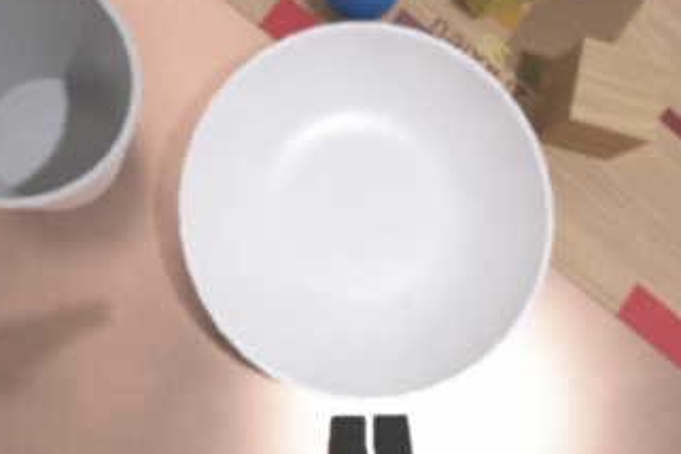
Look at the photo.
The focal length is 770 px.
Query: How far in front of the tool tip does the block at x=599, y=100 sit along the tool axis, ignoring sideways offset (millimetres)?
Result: 229 mm
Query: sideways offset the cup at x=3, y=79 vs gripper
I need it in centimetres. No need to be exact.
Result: 16 cm left
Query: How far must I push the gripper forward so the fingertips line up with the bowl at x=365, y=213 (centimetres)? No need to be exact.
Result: 23 cm
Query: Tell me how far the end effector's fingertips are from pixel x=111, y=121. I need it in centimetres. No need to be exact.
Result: 25 cm
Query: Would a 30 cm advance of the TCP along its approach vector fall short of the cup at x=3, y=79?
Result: no
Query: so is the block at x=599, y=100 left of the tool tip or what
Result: no
